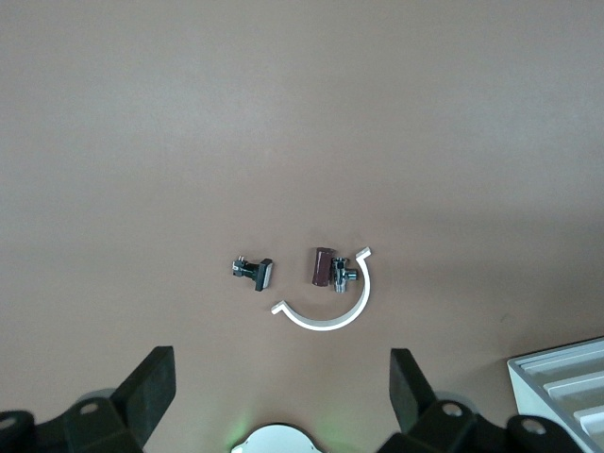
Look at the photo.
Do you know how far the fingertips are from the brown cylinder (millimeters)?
The fingertips are 444 millimeters from the brown cylinder.
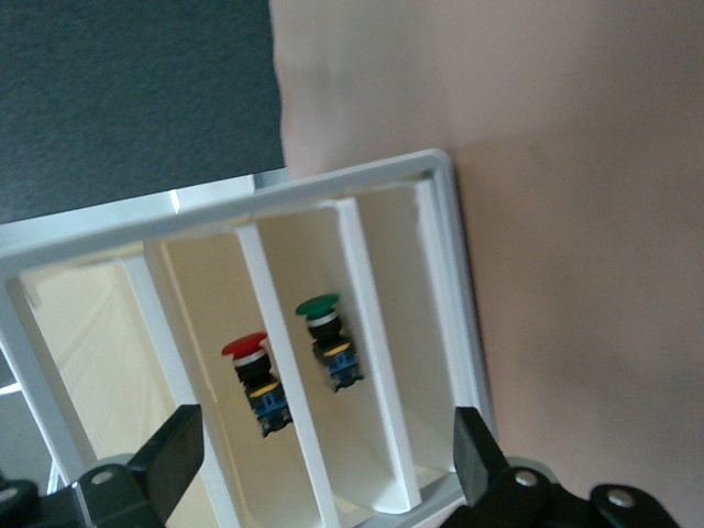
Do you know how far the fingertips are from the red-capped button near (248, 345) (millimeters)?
The fingertips are 196 millimeters from the red-capped button near (248, 345).
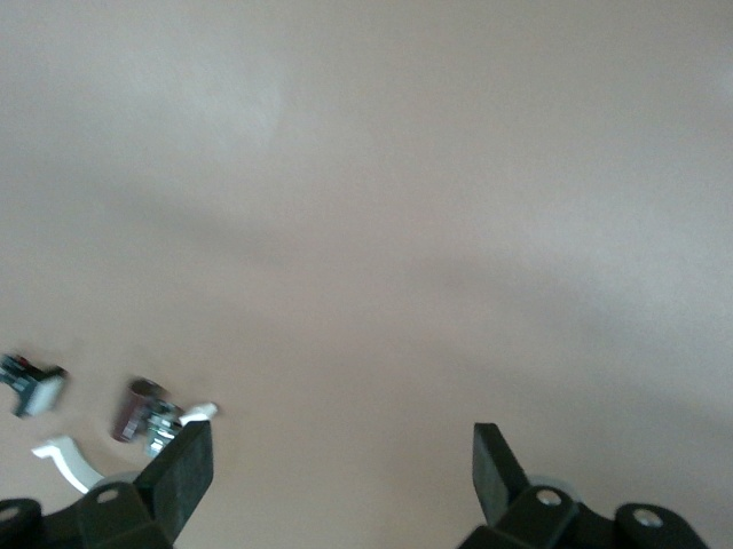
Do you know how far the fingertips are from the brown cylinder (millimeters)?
The fingertips are 364 millimeters from the brown cylinder.
